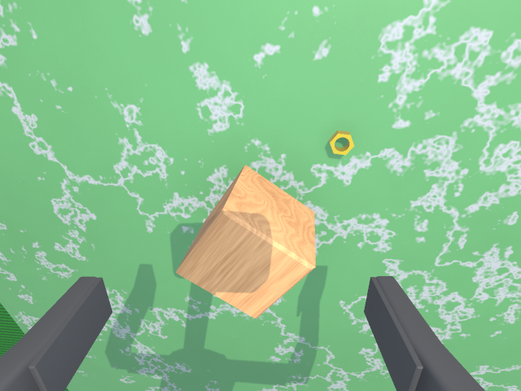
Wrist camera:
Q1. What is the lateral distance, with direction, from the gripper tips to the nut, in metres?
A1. 0.048 metres right

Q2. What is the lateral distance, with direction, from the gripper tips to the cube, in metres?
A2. 0.006 metres right

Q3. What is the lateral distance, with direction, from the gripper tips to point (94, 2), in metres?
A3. 0.062 metres left

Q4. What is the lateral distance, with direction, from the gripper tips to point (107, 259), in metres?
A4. 0.099 metres left

